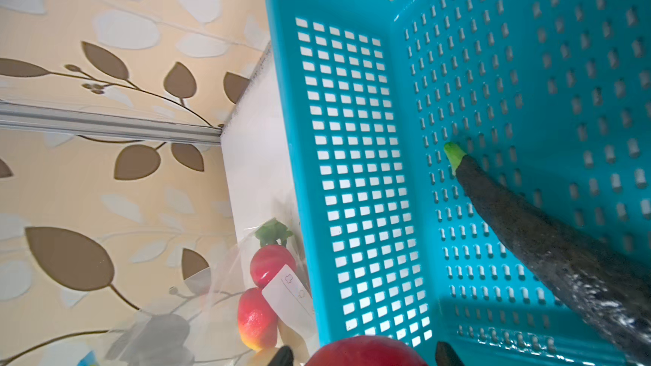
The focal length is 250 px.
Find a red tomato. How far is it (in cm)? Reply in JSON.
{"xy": [273, 255], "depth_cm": 34.8}
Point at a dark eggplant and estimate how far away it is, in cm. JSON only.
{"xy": [642, 310], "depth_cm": 11.1}
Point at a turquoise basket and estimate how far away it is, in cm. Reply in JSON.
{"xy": [570, 88], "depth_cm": 14.8}
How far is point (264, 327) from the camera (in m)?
0.320
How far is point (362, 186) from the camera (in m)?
0.200
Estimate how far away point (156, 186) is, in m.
0.599
